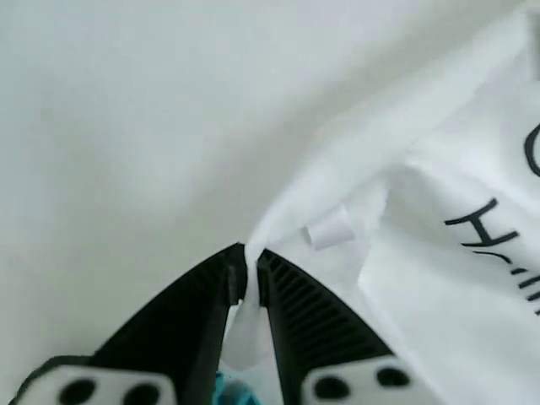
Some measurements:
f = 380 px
The spot at pixel (56, 228) has a depth from the camera of 0.22 m.
The spot at pixel (290, 284) has a depth from the camera of 0.11 m.
The spot at pixel (155, 211) has a depth from the camera of 0.20 m.
